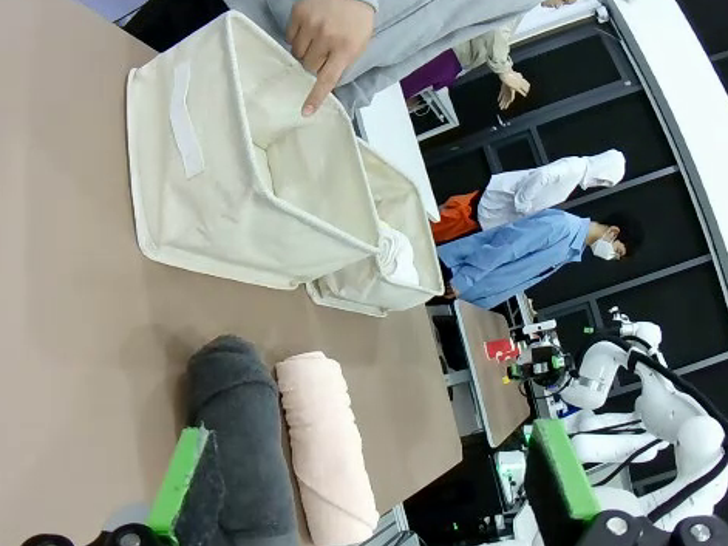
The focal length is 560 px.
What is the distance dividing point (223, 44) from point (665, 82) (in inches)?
156.20

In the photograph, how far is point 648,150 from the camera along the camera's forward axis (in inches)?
143.98

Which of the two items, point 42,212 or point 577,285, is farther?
point 577,285

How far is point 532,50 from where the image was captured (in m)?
3.96

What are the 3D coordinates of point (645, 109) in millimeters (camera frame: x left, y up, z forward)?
(-2078, 1219, 3674)

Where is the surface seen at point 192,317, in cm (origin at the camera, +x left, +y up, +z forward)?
(16.4, -4.3, 51.9)

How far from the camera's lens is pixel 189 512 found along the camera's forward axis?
108mm

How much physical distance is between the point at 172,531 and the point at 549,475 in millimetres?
84

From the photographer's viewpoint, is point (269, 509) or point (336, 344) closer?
point (269, 509)

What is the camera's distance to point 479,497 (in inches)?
76.21

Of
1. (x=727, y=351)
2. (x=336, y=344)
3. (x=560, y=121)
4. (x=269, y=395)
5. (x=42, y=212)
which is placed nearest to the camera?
(x=42, y=212)

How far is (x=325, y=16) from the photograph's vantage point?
566 mm

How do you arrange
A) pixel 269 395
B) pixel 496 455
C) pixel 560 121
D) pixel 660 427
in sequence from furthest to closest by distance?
pixel 560 121 > pixel 496 455 > pixel 660 427 > pixel 269 395

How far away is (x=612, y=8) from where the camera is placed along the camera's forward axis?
3.72 meters

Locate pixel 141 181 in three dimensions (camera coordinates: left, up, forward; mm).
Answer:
(208, 86, 491)

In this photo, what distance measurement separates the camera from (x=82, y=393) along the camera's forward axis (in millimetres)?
371

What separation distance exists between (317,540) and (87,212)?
0.40 metres

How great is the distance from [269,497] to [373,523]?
0.18 meters

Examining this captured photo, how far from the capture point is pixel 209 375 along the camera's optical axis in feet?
1.46

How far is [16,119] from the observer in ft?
1.24

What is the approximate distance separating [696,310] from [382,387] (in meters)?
3.54

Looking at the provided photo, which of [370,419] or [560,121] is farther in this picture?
[560,121]

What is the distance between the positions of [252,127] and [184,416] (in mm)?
391
